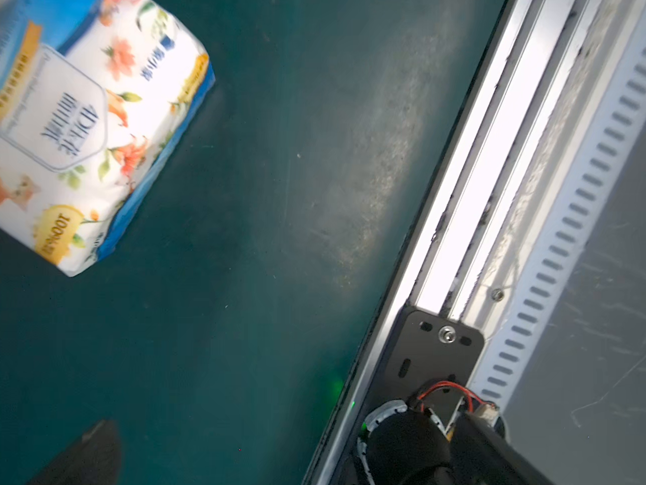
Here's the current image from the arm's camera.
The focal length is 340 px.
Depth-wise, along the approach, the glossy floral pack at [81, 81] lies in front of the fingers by 9.7 cm.
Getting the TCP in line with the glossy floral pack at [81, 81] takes 9.1 cm to the left and 7.3 cm up.
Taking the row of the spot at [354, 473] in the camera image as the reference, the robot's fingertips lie above it.
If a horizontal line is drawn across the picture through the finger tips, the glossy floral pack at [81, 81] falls above it.
